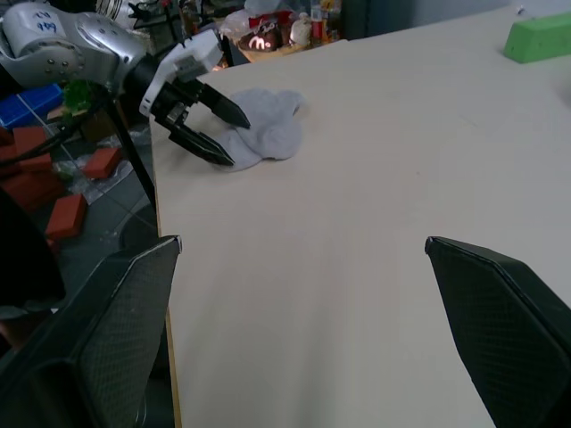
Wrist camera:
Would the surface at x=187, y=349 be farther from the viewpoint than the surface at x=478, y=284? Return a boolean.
True
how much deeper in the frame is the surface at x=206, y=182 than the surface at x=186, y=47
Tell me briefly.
About 5 cm.
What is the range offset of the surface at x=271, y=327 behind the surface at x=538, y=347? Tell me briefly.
Approximately 18 cm.
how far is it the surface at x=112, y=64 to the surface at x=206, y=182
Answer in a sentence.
The distance is about 15 cm.
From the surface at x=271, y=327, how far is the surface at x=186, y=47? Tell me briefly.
Somewhere around 27 cm.
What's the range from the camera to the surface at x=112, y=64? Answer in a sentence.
It's about 36 cm away.
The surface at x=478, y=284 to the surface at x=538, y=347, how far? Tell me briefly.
2 cm
